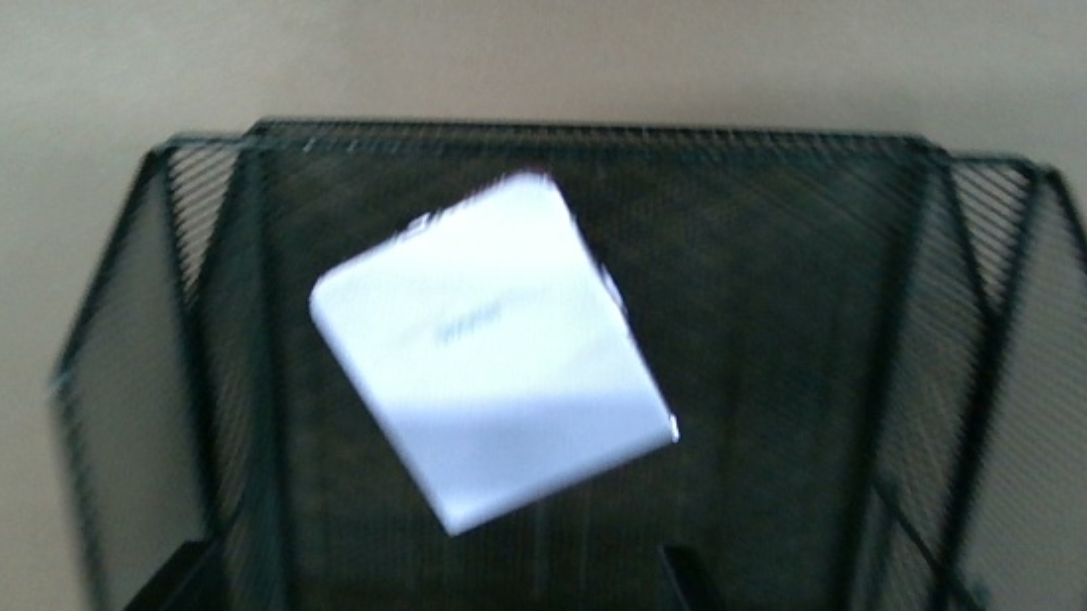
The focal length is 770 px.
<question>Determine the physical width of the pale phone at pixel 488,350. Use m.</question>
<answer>0.076 metres</answer>
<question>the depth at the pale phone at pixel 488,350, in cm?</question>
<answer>20.9 centimetres</answer>
